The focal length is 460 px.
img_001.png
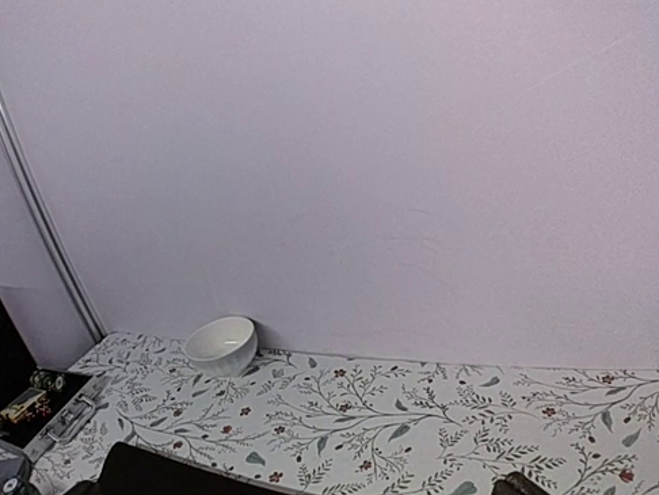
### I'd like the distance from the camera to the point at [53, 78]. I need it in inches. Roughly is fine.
27

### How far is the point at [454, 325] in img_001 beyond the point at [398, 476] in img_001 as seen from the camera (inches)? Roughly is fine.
5

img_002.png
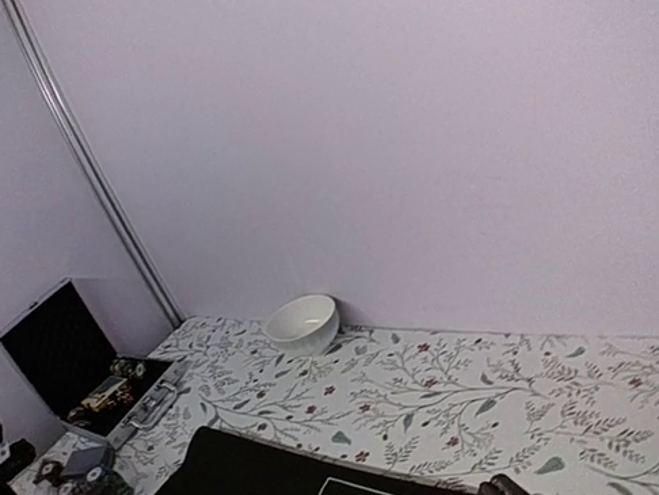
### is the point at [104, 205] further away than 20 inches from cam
Yes

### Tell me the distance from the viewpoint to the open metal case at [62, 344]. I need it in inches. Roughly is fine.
31

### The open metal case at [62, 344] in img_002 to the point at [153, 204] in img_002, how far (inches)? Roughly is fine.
13

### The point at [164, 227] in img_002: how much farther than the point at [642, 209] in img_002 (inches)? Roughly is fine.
19

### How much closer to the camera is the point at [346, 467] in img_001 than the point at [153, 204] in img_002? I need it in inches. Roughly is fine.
15

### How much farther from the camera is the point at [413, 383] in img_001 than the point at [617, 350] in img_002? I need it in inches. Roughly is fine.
4

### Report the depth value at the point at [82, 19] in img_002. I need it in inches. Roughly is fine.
27

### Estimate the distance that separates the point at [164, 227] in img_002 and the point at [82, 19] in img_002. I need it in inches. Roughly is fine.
17

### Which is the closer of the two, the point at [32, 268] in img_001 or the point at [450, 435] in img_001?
point at [450, 435] in img_001

